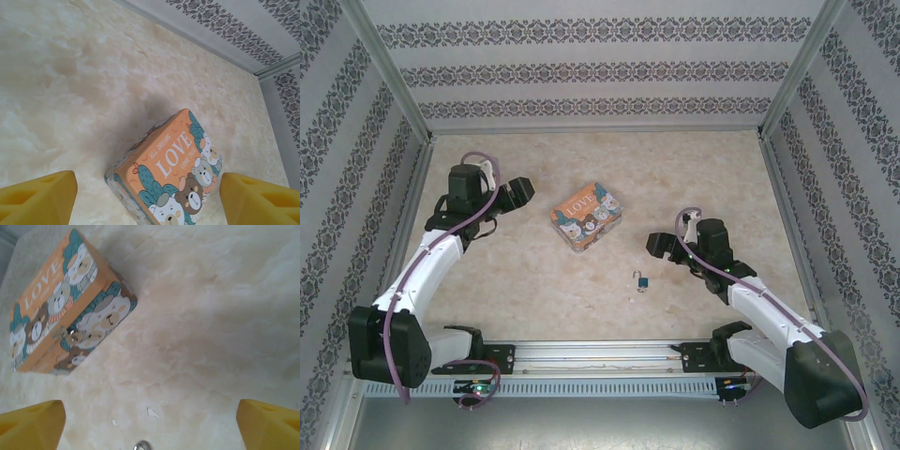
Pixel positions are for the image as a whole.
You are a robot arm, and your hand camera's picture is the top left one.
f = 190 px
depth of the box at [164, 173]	25.5 cm
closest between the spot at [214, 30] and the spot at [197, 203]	the spot at [197, 203]
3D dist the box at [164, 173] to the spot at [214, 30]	50.8 cm
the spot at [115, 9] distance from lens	40.7 cm
